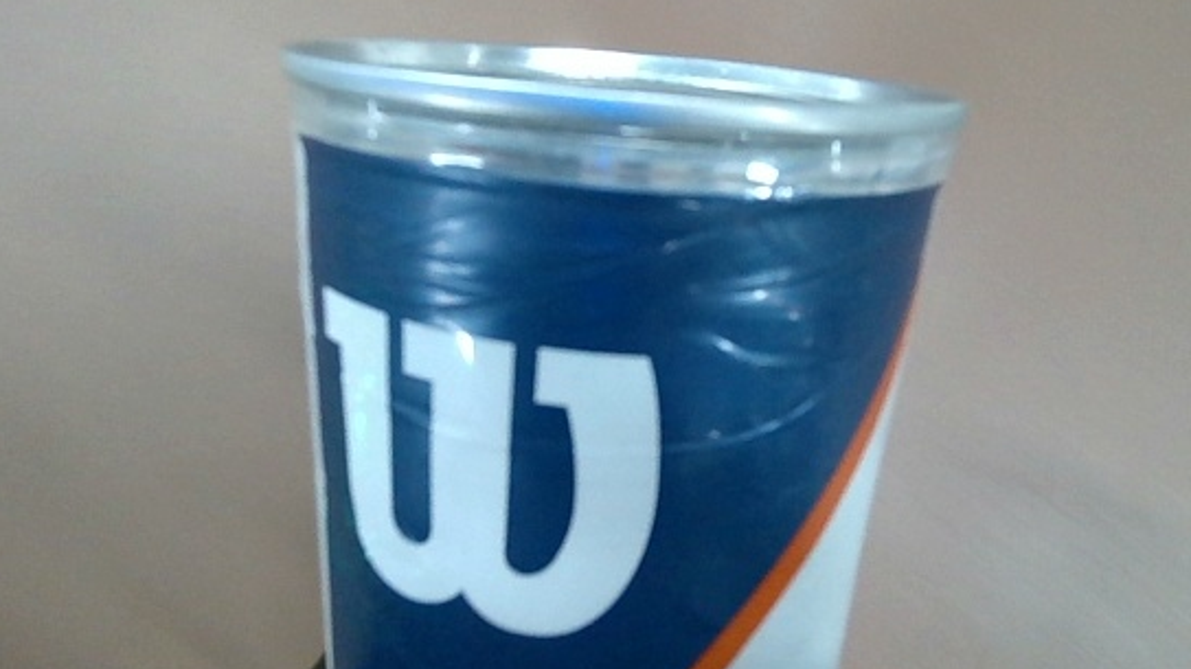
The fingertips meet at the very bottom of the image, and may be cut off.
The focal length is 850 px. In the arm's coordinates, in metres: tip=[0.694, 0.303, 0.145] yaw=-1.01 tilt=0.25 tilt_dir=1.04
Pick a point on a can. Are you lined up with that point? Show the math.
Can: at (610, 455)
Spot straight below the gripper: (578, 656)
Gap right in the image ≈ 0.017 m
Gap up in the image ≈ 0.040 m
Image right, in the arm's axes = (cos(yaw), sin(yaw)) = (cos(-1.01), sin(-1.01)) = (0.532, -0.847)
Image up, in the arm's axes = (-sin(yaw), cos(yaw)) = (0.847, 0.532)
Move = gap right * image right + gap up * image up = 0.017 * (0.532, -0.847) + 0.040 * (0.847, 0.532) = (0.043, 0.007) m
New position = tip + move = (0.694, 0.303) + (0.043, 0.007) = (0.737, 0.310) m
Length of the move = sqrt(0.043^2 + 0.007^2) = 0.044 m
Lined up (within 0.02 m)? 0.044 >= 0.02, so no
